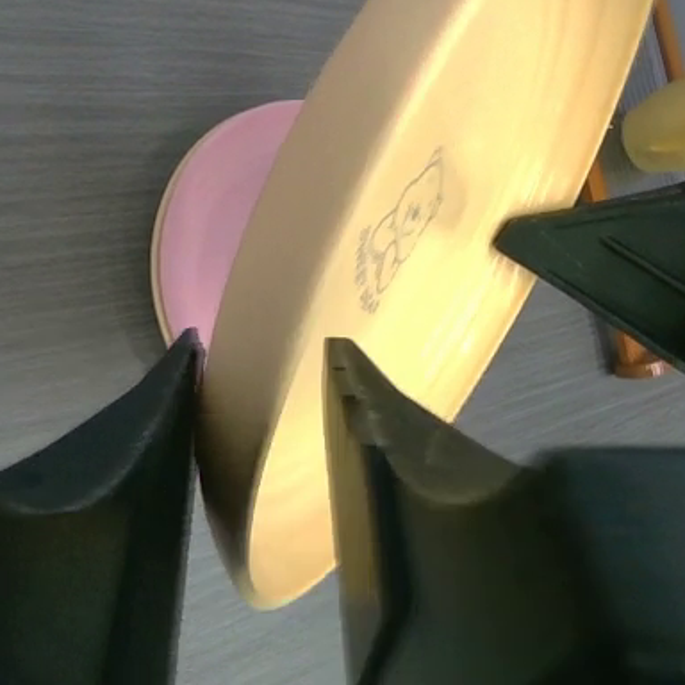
In the wrist camera image, does the pink plate seen at (216,184) need to be moved right or left to be at the yellow plate seen at (457,109)? right
With the yellow plate seen at (457,109) as the destination, does the pink plate seen at (216,184) travel closer to the camera or farther from the camera? closer
